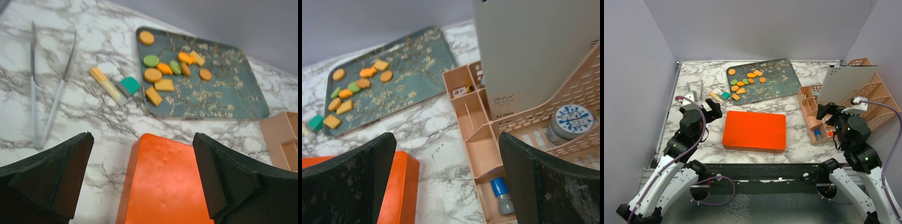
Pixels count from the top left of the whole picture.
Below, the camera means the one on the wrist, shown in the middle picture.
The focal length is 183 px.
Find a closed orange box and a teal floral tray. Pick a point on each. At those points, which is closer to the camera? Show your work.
Closed orange box: pixel (402, 186), depth ≈ 35.2 cm
Teal floral tray: pixel (413, 60), depth ≈ 60.7 cm
Comparison: 35.2 < 60.7
Closer to the camera: closed orange box
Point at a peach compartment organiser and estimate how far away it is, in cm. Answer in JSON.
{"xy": [481, 140], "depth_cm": 39.8}
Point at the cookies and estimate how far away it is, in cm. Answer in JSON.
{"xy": [353, 86], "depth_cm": 59.3}
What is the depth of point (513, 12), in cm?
24.8
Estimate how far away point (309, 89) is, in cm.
68.4
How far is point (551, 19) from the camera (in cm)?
25.9
